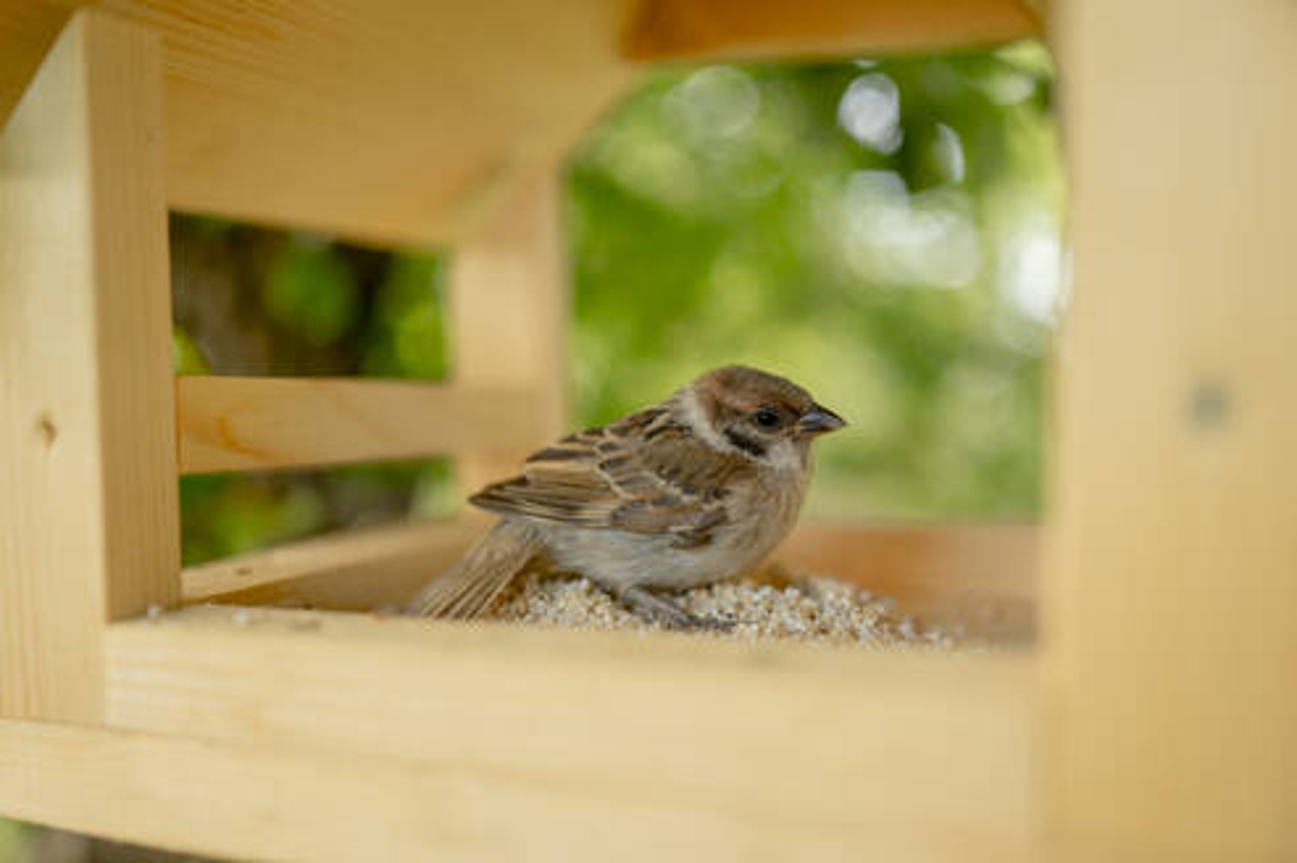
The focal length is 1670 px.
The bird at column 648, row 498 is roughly 55 mm across.
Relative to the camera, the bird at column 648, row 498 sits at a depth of 421 mm.
